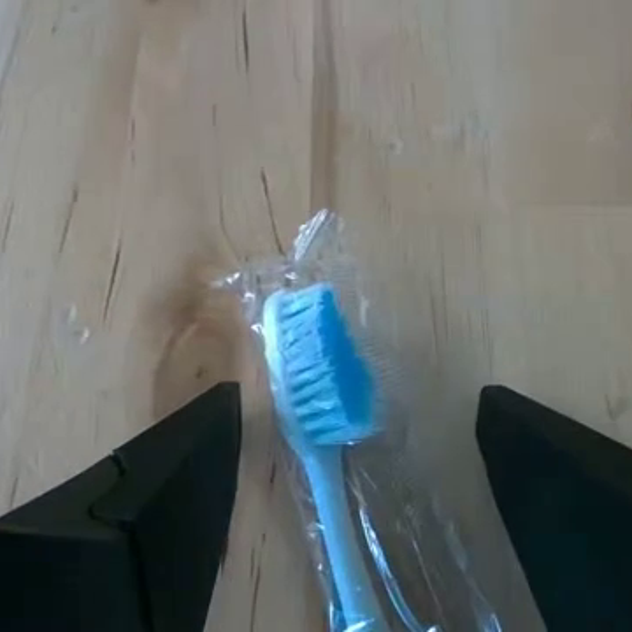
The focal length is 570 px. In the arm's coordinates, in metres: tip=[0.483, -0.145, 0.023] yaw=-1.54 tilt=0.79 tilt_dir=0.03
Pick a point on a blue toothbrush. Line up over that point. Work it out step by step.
Blue toothbrush: at (320, 380)
Going straight down, the gripper lands at: (361, 420)
Error right in the picture ≈ -0.008 m
Error up in the picture ≈ 0.003 m
Picture right, in the arm's axes = (cos(yaw), sin(yaw)) = (cos(-1.54), sin(-1.54)) = (0.031, -1.000)
Picture up, in the arm's axes = (-sin(yaw), cos(yaw)) = (1.000, 0.031)
Move = error right * picture right + error up * picture up = -0.008 * (0.031, -1.000) + 0.003 * (1.000, 0.031) = (0.003, 0.008) m
Target = tip + move = (0.483, -0.145) + (0.003, 0.008) = (0.486, -0.137) m
Distance to move = sqrt(0.003^2 + 0.008^2) = 0.009 m
Lined up before the move (within 0.02 m)? 0.009 < 0.02, so yes
